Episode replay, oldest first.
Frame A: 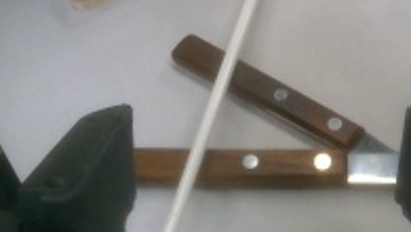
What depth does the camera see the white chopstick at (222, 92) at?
199 mm
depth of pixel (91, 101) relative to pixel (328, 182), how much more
56 mm
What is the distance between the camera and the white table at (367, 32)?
217 mm
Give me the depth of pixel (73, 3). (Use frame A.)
273 mm
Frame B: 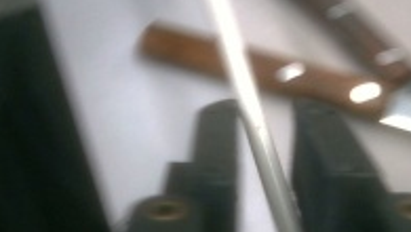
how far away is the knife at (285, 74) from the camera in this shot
166 mm
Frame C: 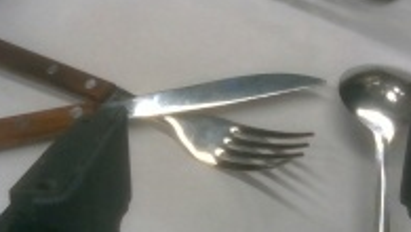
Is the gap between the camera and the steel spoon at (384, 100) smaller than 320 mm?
yep
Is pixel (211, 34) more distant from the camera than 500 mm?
nope
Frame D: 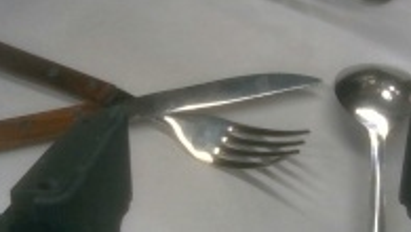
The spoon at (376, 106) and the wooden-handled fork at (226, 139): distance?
69 mm
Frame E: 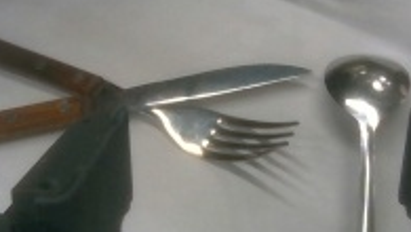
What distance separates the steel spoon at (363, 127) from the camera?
193 mm
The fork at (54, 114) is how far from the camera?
220 mm
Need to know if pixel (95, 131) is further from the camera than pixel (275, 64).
nope
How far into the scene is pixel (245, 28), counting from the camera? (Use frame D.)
252 mm
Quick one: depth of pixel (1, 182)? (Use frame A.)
320 mm
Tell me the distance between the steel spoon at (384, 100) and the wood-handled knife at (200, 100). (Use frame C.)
84 mm
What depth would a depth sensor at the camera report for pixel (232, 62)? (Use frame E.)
232 mm
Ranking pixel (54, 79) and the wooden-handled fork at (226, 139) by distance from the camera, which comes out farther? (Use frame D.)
pixel (54, 79)
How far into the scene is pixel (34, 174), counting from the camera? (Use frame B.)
247 mm
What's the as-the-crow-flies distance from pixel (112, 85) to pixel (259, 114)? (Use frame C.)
75 mm
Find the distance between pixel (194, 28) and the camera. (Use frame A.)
241 mm
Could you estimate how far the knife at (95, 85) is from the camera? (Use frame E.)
228 mm
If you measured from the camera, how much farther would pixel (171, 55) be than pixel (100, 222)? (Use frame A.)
154 mm
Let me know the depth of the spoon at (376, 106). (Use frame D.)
204 mm
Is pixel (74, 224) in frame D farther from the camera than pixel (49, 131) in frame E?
nope
